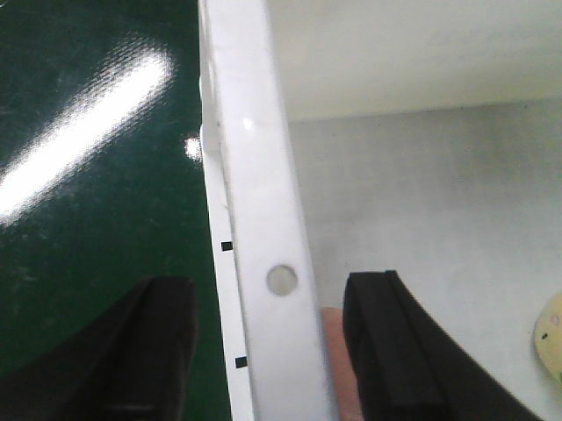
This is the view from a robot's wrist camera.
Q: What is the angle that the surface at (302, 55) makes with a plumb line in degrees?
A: 1°
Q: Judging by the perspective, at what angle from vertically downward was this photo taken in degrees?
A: 16°
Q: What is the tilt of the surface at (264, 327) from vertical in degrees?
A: 85°
